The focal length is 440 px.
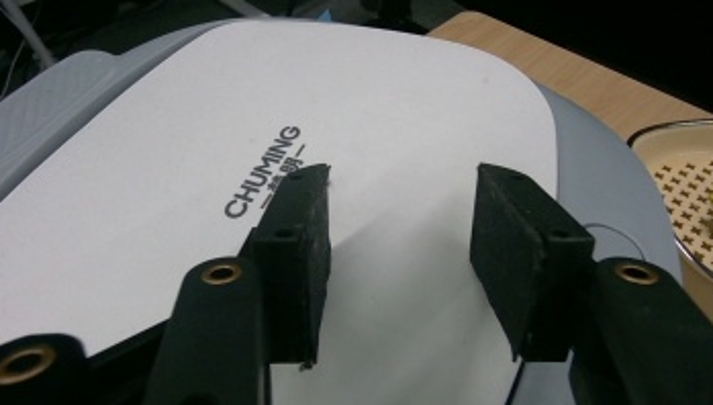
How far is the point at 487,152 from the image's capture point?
0.12 meters

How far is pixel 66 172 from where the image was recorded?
12.7 centimetres

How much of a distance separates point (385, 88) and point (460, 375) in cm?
9.5

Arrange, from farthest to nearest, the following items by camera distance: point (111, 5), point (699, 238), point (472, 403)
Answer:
point (111, 5), point (699, 238), point (472, 403)

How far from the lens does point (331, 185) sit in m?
0.11

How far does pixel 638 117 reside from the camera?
20.14 inches

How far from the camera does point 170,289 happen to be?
0.10 meters

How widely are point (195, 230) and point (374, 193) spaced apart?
0.04 metres

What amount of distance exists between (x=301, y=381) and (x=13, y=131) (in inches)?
4.91

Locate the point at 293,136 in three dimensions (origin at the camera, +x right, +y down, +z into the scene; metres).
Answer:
(-0.018, -0.019, 0.129)

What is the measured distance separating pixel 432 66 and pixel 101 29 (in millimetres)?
2075

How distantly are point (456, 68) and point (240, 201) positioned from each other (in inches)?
3.65

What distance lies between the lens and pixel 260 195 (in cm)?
11.1

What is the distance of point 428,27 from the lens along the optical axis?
1.63 m

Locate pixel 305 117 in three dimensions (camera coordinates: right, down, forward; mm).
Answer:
(-15, -26, 136)

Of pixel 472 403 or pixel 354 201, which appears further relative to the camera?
pixel 354 201

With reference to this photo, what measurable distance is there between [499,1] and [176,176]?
1.43 meters

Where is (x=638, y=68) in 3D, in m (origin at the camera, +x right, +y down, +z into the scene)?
(0.706, -0.335, 1.086)

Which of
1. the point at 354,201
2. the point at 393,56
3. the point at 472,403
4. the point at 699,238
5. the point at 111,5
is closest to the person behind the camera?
the point at 472,403

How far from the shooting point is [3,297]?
0.338 ft

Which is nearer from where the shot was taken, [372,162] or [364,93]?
[372,162]

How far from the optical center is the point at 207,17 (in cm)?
186.8
